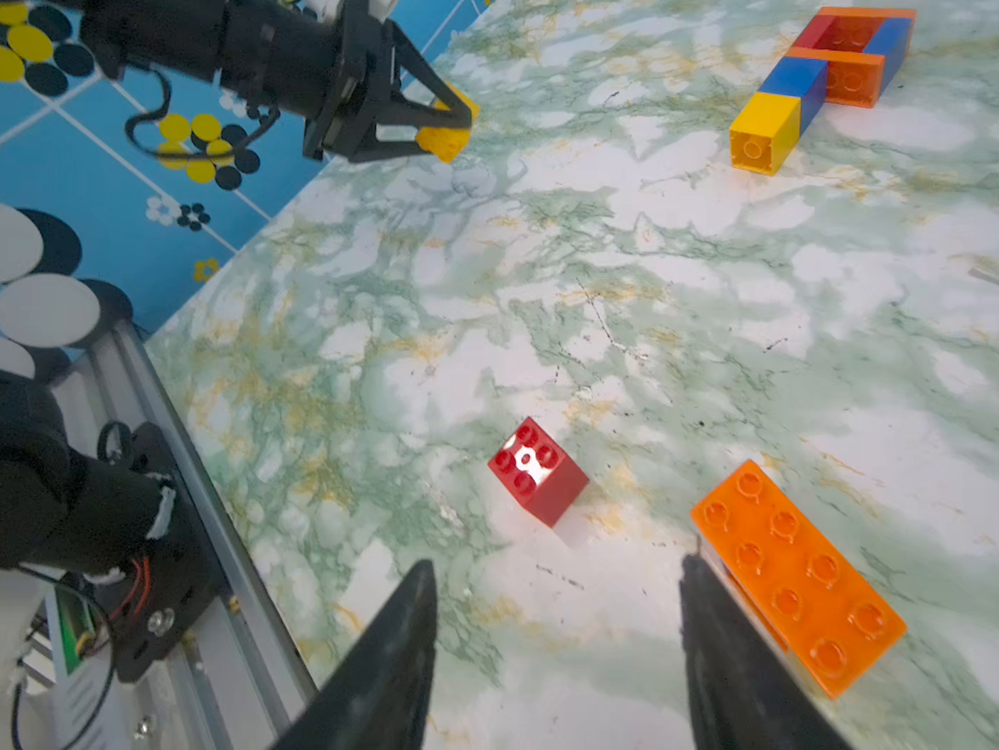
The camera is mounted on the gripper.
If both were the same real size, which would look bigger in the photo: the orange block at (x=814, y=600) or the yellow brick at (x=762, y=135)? the orange block
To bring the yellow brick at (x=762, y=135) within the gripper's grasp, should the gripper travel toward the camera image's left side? no
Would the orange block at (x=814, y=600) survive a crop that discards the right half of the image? no
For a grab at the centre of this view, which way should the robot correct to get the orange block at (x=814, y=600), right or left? right
